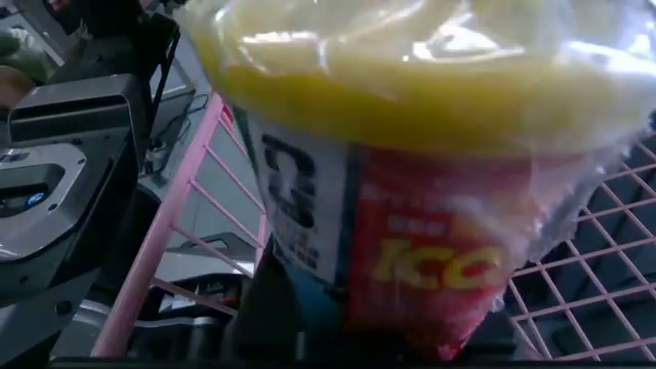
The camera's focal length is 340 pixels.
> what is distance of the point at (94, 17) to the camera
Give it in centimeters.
~48 cm
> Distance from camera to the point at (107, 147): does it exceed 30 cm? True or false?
true
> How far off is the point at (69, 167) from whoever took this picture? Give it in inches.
~13 in
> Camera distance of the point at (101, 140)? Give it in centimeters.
~38 cm
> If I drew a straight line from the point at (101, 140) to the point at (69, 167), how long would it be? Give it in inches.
~2 in
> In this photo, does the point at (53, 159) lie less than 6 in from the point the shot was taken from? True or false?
false
